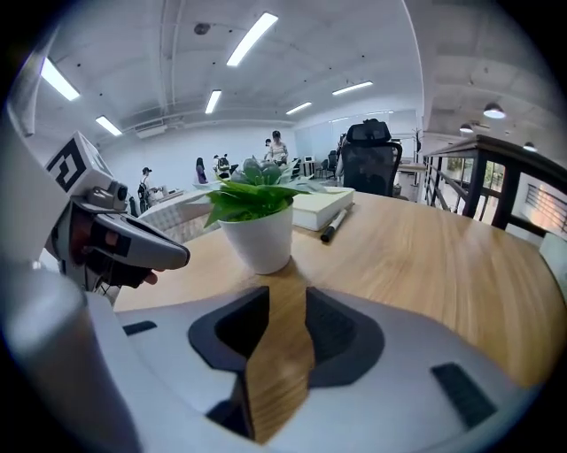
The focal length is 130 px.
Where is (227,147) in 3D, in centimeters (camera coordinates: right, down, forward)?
(-231.8, -285.8, 440.4)

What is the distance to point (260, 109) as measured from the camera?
423.3 centimetres

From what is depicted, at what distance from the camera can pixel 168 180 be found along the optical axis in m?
3.51

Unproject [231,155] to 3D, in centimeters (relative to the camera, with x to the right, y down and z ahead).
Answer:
(-218.5, -259.8, 459.4)

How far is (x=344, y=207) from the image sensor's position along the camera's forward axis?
1.139ft

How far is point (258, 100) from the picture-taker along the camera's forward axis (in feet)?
12.58

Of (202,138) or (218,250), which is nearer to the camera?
(218,250)

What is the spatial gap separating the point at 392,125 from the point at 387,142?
4.24 m

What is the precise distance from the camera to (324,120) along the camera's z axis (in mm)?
4357

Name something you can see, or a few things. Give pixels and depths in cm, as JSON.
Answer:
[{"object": "white pot", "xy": [259, 237], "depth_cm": 15.3}, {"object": "black office chair", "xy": [370, 154], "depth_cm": 92.0}]

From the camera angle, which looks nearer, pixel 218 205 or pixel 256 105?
pixel 218 205

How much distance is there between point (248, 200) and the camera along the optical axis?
155mm

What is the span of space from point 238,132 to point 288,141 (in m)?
2.24

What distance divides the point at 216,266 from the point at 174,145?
5530 millimetres

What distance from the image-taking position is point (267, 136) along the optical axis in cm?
506.6

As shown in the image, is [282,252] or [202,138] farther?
[202,138]

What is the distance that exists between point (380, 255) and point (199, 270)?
1.029 ft

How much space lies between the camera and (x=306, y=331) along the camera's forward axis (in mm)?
111
